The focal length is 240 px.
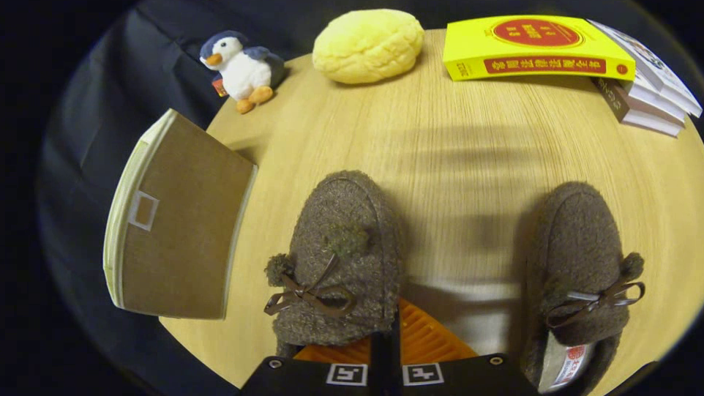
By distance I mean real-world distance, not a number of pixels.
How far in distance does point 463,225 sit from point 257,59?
0.478 metres

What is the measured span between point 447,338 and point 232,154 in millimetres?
327

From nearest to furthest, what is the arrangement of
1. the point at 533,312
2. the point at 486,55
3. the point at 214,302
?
the point at 533,312
the point at 486,55
the point at 214,302

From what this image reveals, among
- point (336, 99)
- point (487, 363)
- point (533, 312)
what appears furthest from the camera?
point (336, 99)

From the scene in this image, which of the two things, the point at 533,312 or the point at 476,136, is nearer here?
the point at 533,312

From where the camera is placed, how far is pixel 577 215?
10.5 cm

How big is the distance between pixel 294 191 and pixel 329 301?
0.697ft

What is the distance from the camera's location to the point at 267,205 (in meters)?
0.311

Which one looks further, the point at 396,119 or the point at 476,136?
the point at 396,119

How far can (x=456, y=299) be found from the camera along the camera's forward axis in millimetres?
172

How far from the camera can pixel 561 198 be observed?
119 mm

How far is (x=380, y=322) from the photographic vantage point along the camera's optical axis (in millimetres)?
96

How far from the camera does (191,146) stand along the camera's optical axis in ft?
0.756

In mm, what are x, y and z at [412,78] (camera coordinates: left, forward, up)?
(-79, 295, 196)

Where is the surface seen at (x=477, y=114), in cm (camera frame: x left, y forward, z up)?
(-13.9, 23.2, 11.2)

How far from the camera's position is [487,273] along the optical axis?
0.556ft

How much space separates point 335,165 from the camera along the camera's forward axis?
0.945 ft

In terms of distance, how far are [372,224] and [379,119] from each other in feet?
0.682

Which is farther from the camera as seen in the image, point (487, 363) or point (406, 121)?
point (406, 121)

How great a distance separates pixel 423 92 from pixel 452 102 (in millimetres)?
45

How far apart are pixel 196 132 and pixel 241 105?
9.72 inches

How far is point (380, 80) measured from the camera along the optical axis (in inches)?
11.89

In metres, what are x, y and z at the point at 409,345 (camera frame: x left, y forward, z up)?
(-0.022, 0.081, -0.071)
